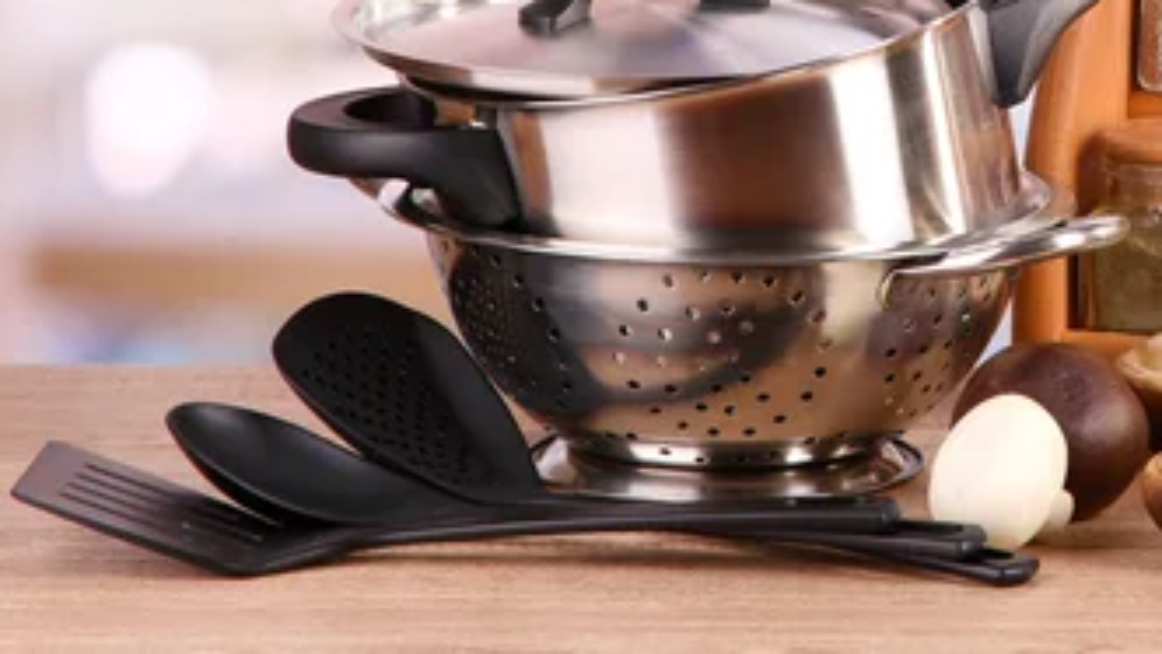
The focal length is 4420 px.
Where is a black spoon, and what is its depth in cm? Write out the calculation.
Pixel: (400, 501)
Endpoints: (176, 445), (1002, 571)
Size in pixels = sqrt((1002 - 176)**2 + (571 - 445)**2) = 836 px
Actual size ~ 25.7 cm
Depth = focal length * actual size / size in pixels = 4420 * 25.7 / 836 = 135.9 cm
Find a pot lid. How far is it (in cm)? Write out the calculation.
Pixel: (624, 15)
Endpoints: (337, 29), (946, 8)
Size in pixels = sqrt((946 - 337)**2 + (29 - 8)**2) = 609 px
Actual size ~ 18.9 cm
Depth = focal length * actual size / size in pixels = 4420 * 18.9 / 609 = 137.2 cm
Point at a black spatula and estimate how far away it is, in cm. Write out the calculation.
Pixel: (323, 543)
Endpoints: (15, 494), (1030, 564)
Size in pixels = sqrt((1030 - 15)**2 + (564 - 494)**2) = 1017 px
Actual size ~ 31.1 cm
Depth = focal length * actual size / size in pixels = 4420 * 31.1 / 1017 = 135.2 cm
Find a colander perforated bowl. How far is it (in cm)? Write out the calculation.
Pixel: (733, 340)
Endpoints: (460, 333), (1118, 236)
Size in pixels = sqrt((1118 - 460)**2 + (333 - 236)**2) = 665 px
Actual size ~ 20.3 cm
Depth = focal length * actual size / size in pixels = 4420 * 20.3 / 665 = 134.9 cm
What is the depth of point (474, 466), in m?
1.379
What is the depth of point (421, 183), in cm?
133.7
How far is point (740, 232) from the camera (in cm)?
132.9
